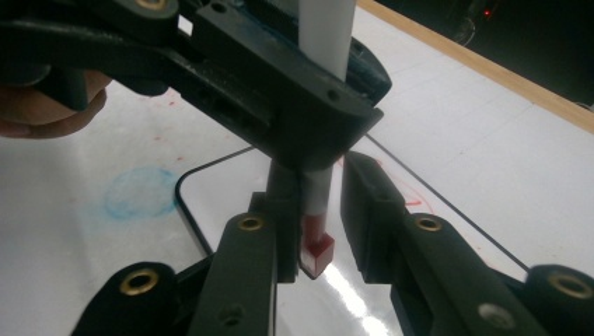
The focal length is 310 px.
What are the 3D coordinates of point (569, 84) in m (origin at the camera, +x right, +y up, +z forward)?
(1.175, 0.358, 1.302)

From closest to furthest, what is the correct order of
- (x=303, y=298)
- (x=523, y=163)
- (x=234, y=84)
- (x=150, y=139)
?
(x=234, y=84) → (x=303, y=298) → (x=150, y=139) → (x=523, y=163)

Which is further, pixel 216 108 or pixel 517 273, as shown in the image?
pixel 517 273

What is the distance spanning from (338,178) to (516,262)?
12.8 cm

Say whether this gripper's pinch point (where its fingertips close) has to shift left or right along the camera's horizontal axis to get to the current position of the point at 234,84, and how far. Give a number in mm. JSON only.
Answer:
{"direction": "left", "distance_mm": 22}

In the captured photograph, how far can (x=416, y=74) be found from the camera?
1.157ft

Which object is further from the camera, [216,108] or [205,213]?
[205,213]

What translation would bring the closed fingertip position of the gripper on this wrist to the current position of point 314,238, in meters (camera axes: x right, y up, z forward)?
(-0.003, -0.017, -0.012)

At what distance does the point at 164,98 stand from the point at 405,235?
26.1cm

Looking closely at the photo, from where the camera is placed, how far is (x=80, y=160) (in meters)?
0.214

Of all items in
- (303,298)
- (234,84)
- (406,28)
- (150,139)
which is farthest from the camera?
(406,28)

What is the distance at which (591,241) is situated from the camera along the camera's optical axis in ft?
0.714

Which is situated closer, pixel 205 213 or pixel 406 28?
pixel 205 213

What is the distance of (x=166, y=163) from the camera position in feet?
0.729

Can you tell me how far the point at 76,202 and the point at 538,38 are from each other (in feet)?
5.977

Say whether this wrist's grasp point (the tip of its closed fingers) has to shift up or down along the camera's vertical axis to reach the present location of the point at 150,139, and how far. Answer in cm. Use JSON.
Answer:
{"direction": "up", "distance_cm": 2.9}

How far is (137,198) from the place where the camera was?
0.200 m

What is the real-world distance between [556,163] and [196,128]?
320 millimetres

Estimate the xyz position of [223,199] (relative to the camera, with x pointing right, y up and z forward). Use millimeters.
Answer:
(-48, -21, 202)

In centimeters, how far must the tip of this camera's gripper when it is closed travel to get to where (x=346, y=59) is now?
5.8

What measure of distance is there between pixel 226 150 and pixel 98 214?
9.4cm

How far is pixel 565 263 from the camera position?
202 millimetres

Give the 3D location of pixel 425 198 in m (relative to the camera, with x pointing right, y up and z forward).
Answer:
(0.095, -0.022, 0.223)

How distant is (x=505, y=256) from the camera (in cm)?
19.7

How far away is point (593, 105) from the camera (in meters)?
1.241

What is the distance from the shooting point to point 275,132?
63mm

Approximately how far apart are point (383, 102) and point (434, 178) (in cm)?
10.0
